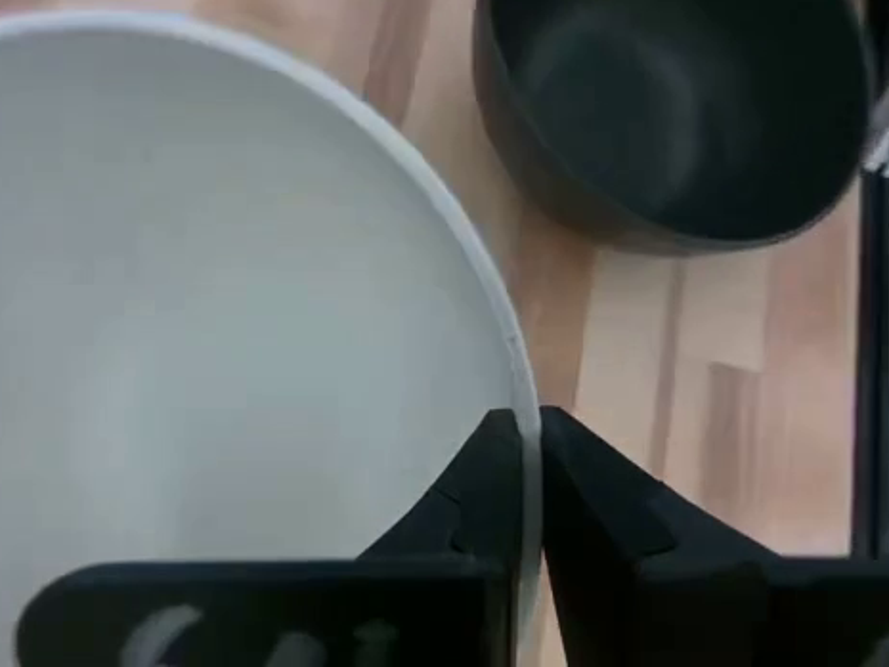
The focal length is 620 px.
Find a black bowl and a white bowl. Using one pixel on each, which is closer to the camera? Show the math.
Black bowl: at (675, 86), depth: about 26.9 cm
White bowl: at (186, 348), depth: about 13.4 cm
Compare the depths: 13.4 < 26.9
Closer: white bowl
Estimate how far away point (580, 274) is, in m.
0.254
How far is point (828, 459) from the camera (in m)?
0.273
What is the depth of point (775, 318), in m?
0.278
